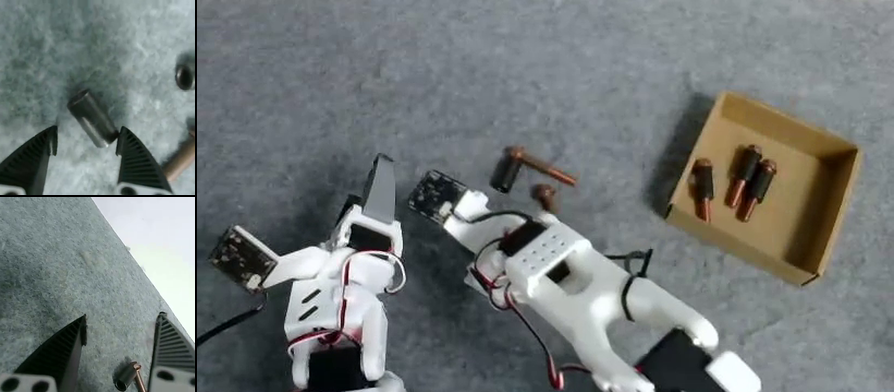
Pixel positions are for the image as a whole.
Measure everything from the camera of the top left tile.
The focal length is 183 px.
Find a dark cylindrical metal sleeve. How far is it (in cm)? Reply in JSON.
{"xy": [92, 118], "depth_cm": 11.4}
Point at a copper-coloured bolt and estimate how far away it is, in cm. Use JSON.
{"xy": [181, 160], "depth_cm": 13.3}
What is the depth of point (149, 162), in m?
0.088
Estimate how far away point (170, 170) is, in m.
0.134
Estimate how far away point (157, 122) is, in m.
0.129
